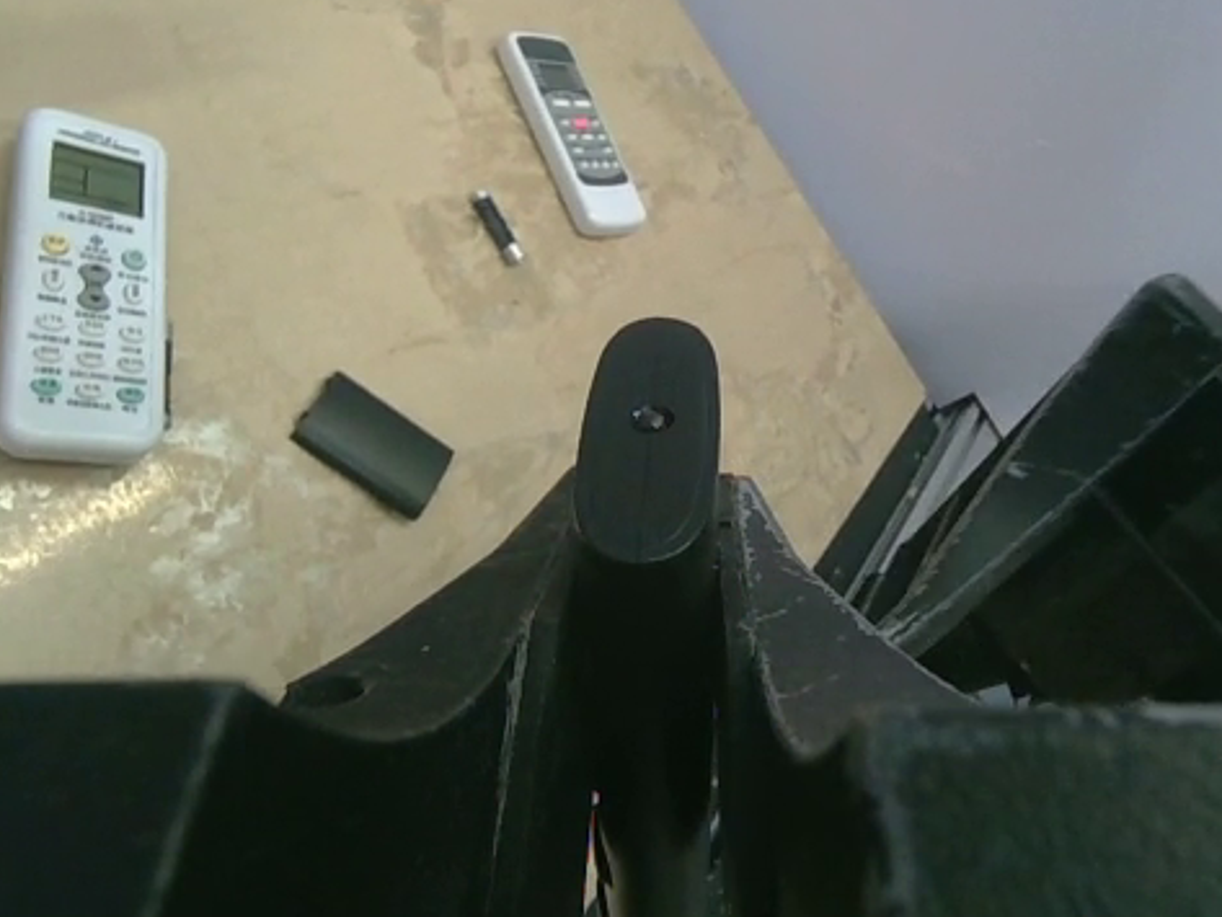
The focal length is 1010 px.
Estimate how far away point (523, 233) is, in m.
0.551
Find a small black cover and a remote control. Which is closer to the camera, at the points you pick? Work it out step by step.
Small black cover: pixel (375, 445), depth ≈ 41.9 cm
Remote control: pixel (559, 107), depth ≈ 59.7 cm
Compare the depths: 41.9 < 59.7
Closer to the camera: small black cover
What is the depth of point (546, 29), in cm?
65.1
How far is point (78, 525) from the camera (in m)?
0.329
